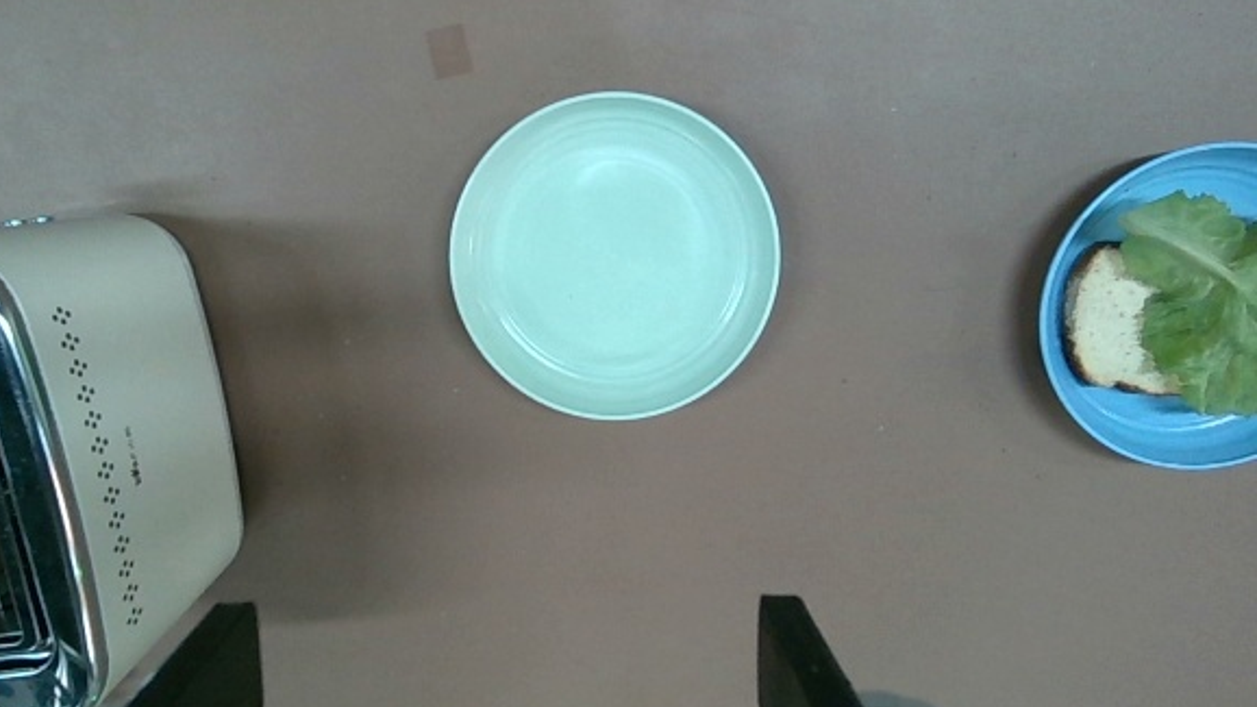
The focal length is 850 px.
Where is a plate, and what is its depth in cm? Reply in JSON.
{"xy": [1168, 431], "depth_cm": 52.3}
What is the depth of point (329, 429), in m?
0.56
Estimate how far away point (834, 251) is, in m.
0.53
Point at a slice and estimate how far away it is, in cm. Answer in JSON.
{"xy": [1101, 325], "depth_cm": 51.0}
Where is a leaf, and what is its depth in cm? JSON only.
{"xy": [1197, 303], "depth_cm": 48.6}
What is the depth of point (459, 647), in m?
0.59
